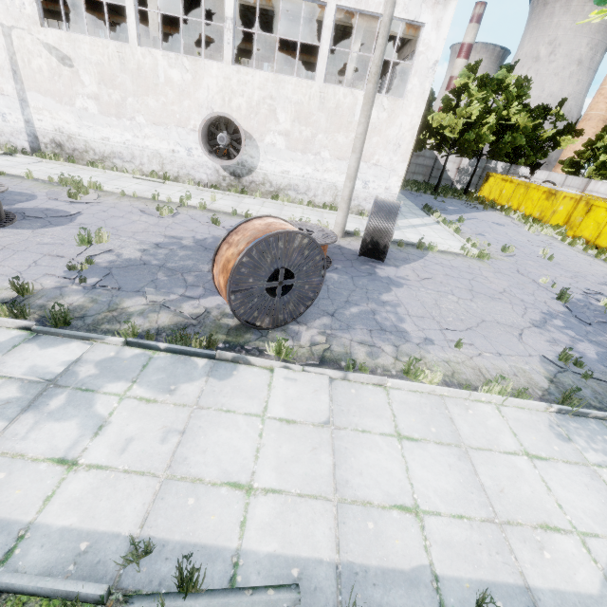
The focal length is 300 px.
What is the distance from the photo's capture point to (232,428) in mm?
4145

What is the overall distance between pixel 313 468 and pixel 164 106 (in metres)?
16.7

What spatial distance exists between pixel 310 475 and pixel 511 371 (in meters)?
5.06

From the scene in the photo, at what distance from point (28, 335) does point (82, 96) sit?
14.9m

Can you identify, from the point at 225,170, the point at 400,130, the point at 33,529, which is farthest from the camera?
the point at 225,170

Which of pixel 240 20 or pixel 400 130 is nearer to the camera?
pixel 400 130

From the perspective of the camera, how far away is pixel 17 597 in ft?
8.18

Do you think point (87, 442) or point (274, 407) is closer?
point (87, 442)

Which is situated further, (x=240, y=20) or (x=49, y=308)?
(x=240, y=20)

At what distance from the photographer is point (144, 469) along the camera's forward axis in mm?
3506

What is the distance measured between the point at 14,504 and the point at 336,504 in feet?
10.9

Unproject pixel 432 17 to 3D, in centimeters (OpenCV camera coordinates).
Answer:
(525, -1159, 1230)

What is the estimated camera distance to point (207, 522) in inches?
124

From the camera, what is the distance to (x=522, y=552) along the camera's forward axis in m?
3.41

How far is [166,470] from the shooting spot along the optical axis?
11.6 ft

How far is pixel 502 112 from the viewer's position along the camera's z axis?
2859cm

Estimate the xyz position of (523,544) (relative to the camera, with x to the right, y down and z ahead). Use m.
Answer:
(2.52, 2.77, 3.48)

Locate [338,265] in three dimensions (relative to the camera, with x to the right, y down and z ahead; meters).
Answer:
(1.12, -1.24, 9.82)

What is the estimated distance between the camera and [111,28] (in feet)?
81.3

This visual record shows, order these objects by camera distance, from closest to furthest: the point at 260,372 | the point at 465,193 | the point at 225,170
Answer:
the point at 260,372
the point at 225,170
the point at 465,193

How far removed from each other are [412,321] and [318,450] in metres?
4.51

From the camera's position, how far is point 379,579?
299 cm

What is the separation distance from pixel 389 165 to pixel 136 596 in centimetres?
1661
